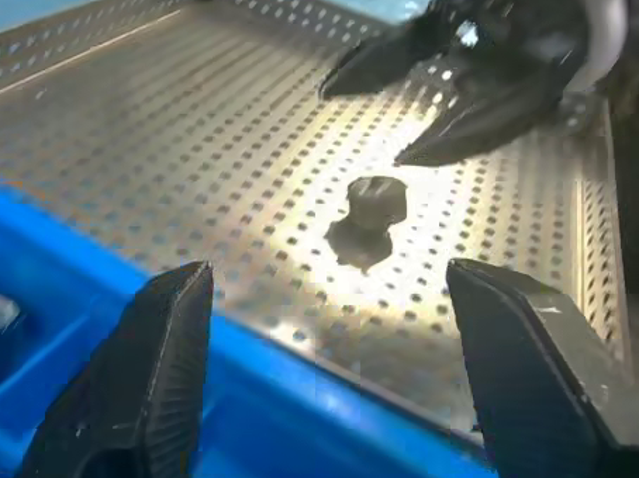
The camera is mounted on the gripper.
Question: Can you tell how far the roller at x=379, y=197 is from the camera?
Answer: 350 millimetres.

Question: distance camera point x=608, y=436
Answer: 64 millimetres.

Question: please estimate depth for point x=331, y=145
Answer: 417 millimetres.

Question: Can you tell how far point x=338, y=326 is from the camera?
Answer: 283 millimetres.

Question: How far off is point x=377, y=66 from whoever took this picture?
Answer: 282 millimetres.

